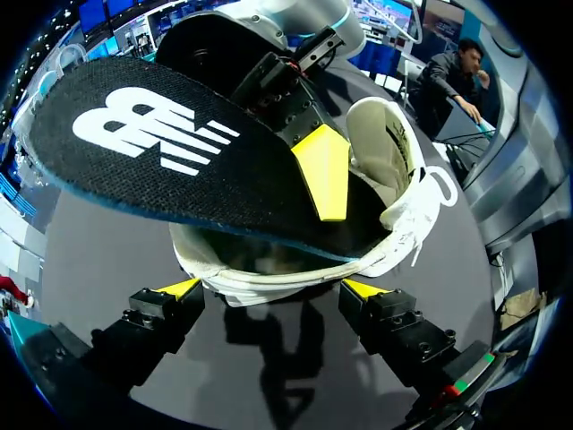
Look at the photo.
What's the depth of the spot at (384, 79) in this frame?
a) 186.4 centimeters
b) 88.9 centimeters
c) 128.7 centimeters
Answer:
a
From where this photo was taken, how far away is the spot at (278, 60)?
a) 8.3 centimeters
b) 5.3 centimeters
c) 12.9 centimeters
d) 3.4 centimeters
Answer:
a
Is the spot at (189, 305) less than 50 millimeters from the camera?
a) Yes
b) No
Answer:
b
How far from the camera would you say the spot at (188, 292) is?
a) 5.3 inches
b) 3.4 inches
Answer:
b
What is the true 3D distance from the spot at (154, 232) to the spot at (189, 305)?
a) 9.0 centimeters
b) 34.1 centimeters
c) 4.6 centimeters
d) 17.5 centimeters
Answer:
d
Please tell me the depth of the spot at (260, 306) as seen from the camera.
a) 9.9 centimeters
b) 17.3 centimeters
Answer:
b
